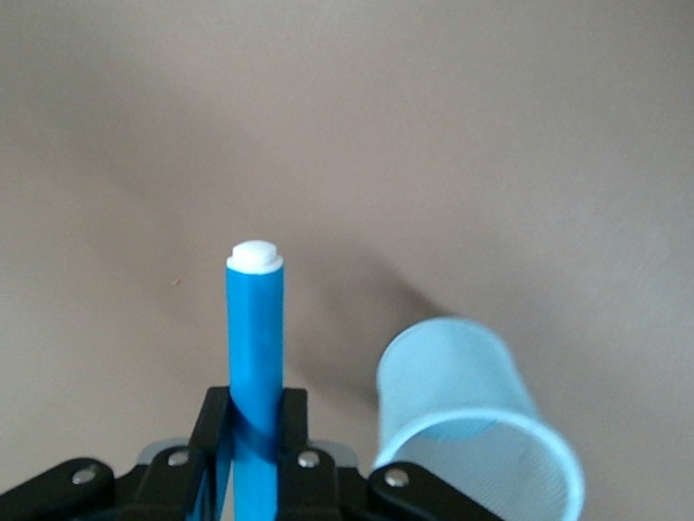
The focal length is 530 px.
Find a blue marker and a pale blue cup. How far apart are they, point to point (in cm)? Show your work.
Blue marker: pixel (254, 269), depth ≈ 12.9 cm
Pale blue cup: pixel (460, 415), depth ≈ 22.1 cm
Difference across the image ≈ 10.5 cm
Depth difference = 22.1 - 12.9 = 9.2 cm
Straight-line distance = sqrt(difference across the image^2 + depth difference^2) = sqrt(10.5^2 + 9.2^2) = 14.0 cm
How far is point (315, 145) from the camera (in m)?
0.29
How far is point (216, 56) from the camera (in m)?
0.29
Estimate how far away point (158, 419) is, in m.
0.36
